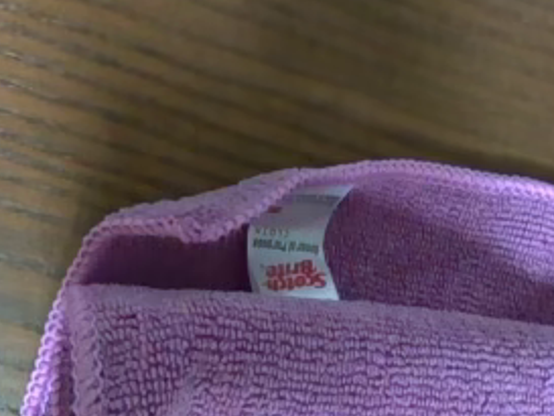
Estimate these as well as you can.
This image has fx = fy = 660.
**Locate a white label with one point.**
(295, 246)

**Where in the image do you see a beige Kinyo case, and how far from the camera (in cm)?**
There isn't a beige Kinyo case in this view.

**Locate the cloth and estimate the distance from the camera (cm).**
(461, 398), 13.5 cm

